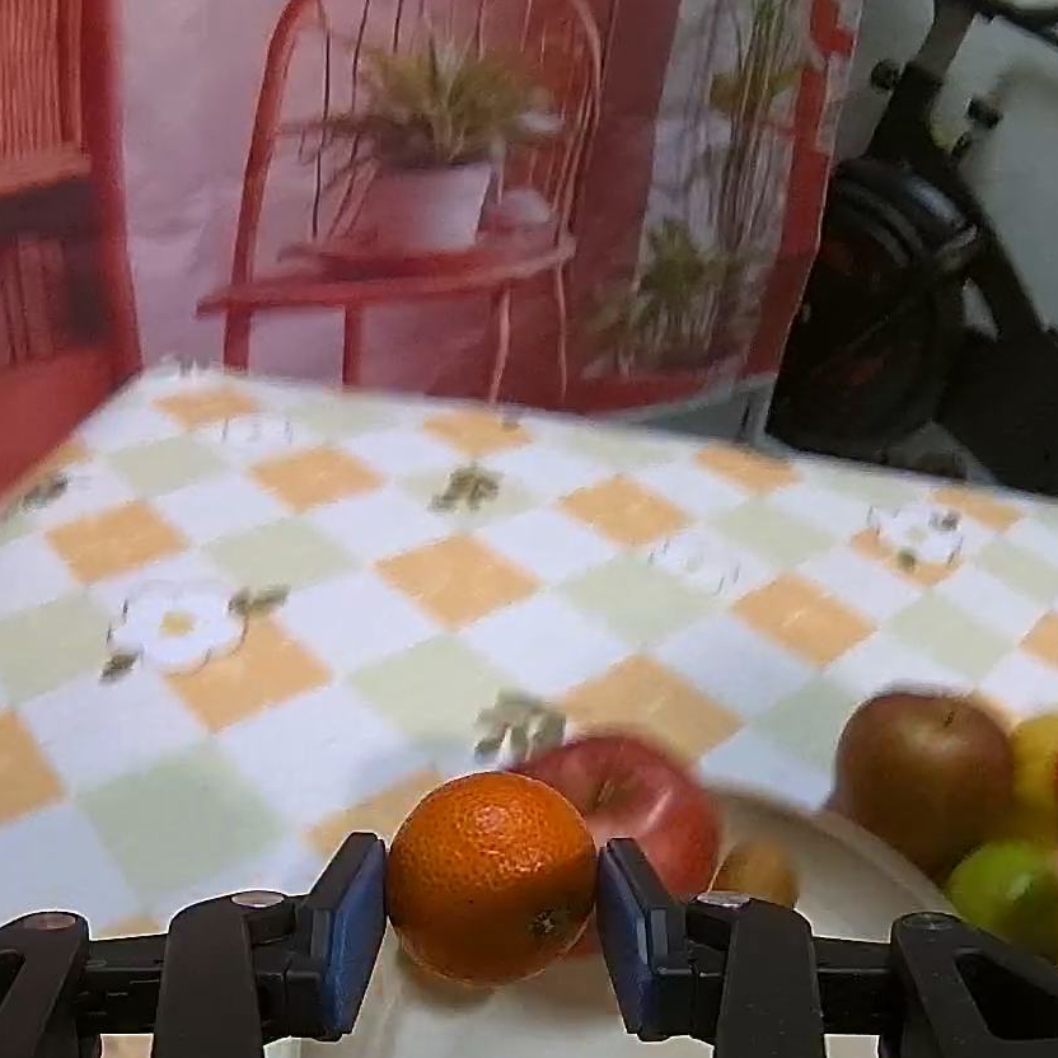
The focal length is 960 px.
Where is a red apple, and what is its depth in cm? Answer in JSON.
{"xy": [640, 805], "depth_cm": 24.7}
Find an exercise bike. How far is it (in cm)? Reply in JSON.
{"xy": [1015, 309], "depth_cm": 119.2}
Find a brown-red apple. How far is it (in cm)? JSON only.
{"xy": [926, 780], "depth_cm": 27.9}
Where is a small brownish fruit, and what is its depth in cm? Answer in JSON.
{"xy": [754, 869], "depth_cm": 27.1}
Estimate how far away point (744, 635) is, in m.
0.413
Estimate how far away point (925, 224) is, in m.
1.234
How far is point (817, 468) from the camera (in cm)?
55.9
